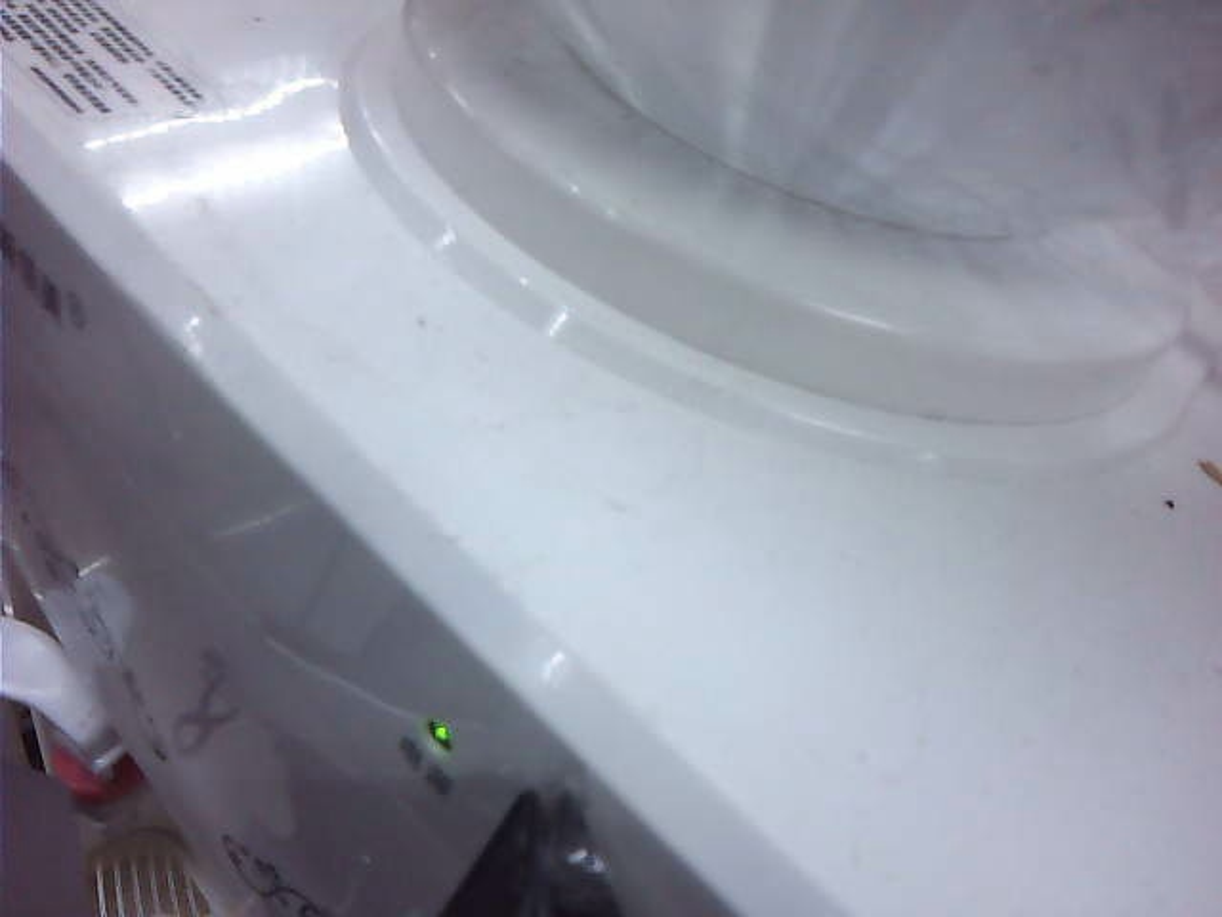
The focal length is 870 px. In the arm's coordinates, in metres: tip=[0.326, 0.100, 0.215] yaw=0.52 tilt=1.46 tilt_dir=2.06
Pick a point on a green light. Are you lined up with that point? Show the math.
Green light: pixel (436, 730)
Spot straight below the gripper: (540, 793)
Error right in the picture ≈ -0.012 m
Error up in the picture ≈ 0.016 m
Picture right, in the arm's axes = (cos(yaw), sin(yaw)) = (cos(0.52), sin(0.52)) = (0.868, 0.497)
Picture up, in the arm's axes = (-sin(yaw), cos(yaw)) = (-0.497, 0.868)
Move = error right × picture right + error up × picture up = -0.012 × (0.868, 0.497) + 0.016 × (-0.497, 0.868) = (-0.018, 0.008) m
Target = tip + move = (0.326, 0.100) + (-0.018, 0.008) = (0.308, 0.108) m
Length of the move = √((-0.018)² + 0.008²) = 0.01970 m
Lined up (within 0.02 m)? 0.01970 < 0.02, so yes
